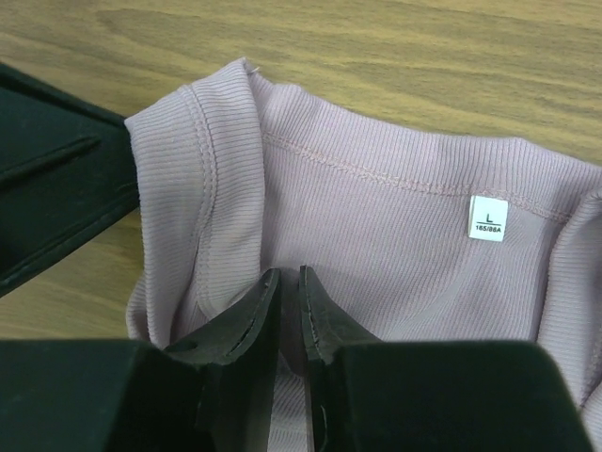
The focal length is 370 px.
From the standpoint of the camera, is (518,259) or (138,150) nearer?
(138,150)

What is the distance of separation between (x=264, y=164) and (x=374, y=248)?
5.4cm

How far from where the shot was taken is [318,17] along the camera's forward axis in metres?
0.150

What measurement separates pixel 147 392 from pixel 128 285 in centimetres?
14.1

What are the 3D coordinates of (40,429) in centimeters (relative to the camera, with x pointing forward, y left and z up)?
(3.0, 2.1, -1.6)

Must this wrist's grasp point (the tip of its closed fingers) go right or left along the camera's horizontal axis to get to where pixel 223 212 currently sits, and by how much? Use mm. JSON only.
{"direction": "left", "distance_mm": 23}

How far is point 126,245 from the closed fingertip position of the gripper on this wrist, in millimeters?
74

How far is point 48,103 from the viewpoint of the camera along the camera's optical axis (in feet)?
0.332

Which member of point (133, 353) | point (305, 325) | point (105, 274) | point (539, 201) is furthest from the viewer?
point (105, 274)

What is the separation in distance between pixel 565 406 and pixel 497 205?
0.117 metres

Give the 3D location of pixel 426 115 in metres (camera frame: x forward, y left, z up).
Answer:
(0.145, -0.048, 0.044)

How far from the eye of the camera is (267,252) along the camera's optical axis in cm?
14.8

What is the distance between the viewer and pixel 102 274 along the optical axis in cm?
16.4

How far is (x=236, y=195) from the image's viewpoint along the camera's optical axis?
0.133m

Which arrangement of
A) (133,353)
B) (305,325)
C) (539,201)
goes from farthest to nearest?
(539,201), (305,325), (133,353)

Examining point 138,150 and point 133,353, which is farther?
point 138,150

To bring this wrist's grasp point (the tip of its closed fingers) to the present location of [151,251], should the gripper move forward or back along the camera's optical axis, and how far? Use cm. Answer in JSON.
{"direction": "back", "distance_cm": 2.8}

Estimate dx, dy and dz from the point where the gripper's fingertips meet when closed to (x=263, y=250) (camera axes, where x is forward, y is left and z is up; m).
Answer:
(-0.001, 0.010, 0.010)

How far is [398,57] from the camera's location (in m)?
0.146

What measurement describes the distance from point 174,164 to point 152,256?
0.102ft

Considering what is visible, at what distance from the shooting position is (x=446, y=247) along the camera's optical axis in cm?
13.7

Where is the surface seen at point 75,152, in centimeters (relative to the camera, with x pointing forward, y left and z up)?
(10.4, 6.4, 2.2)

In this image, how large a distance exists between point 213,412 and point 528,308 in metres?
0.124

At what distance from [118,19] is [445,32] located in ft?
0.455

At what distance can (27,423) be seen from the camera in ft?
0.098

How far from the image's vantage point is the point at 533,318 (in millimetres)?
134

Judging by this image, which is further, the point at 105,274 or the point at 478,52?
the point at 105,274
